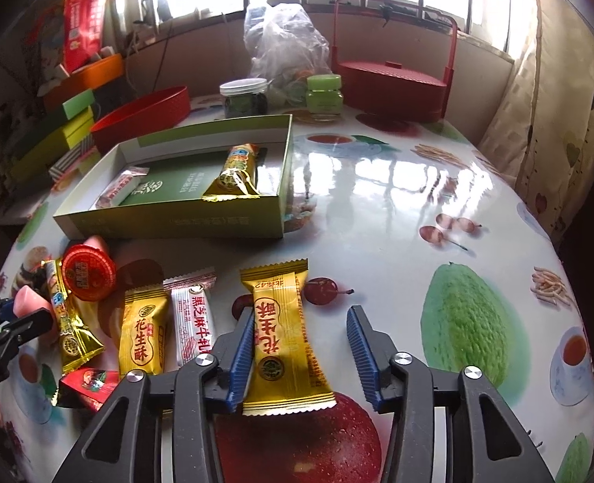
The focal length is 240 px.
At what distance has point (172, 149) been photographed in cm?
26.2

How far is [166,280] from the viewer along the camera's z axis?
0.132m

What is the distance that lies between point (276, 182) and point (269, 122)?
87 millimetres

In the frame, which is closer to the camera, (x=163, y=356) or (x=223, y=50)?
(x=163, y=356)

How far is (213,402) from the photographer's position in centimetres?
6.0

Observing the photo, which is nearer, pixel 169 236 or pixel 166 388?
pixel 166 388

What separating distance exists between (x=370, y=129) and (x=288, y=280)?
267mm

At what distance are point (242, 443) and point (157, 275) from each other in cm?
12.2

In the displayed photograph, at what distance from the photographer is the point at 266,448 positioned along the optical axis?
0.082 metres

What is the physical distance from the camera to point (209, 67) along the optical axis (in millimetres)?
493

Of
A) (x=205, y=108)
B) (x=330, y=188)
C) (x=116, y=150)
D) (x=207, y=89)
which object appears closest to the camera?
(x=330, y=188)

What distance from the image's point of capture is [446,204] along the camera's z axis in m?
0.189

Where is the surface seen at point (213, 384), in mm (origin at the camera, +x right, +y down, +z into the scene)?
(-28, 47, 66)

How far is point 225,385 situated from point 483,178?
12.47 inches

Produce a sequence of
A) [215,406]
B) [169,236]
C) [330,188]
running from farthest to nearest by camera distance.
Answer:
[330,188] > [169,236] > [215,406]

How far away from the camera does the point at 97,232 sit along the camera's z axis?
16.8 cm

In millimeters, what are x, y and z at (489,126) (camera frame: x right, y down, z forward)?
(508, -312, 437)

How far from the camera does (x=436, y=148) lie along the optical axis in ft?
0.877

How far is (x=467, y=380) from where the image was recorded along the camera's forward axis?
56 millimetres

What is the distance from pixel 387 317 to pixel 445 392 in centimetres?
6.9

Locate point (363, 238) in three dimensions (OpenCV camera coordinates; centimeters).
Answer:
(4.6, -0.2, 16.6)

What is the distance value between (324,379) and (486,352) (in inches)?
4.07

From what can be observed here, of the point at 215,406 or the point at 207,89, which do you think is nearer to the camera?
the point at 215,406
